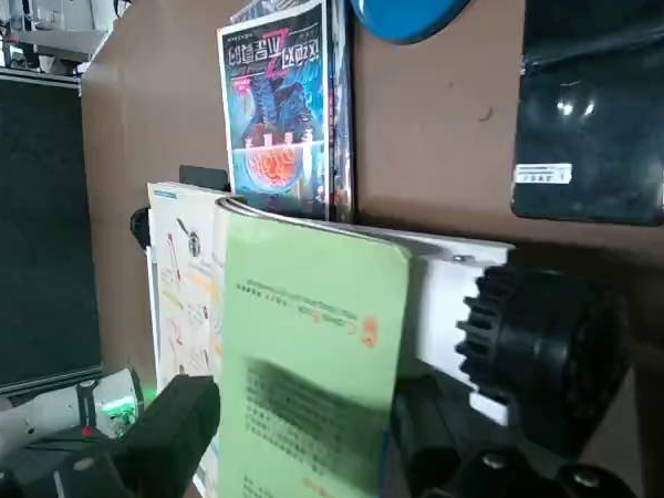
[request] I'd like the distance from the camera to the spot at x=132, y=7.
[reply] 36.2 inches
[request] How far is the spot at x=99, y=65 away from the spot at x=480, y=336?
[reply] 58.7 inches
[request] Give the depth of the spot at x=344, y=149 relative to the camera.
[reply] 14.5 inches
[request] How far away does the spot at x=480, y=336 sit from the point where this was shot?
[reply] 4.8 inches
[request] Of the spot at x=99, y=65 and the spot at x=242, y=45, which is a longer way from the camera?
[reply] the spot at x=99, y=65
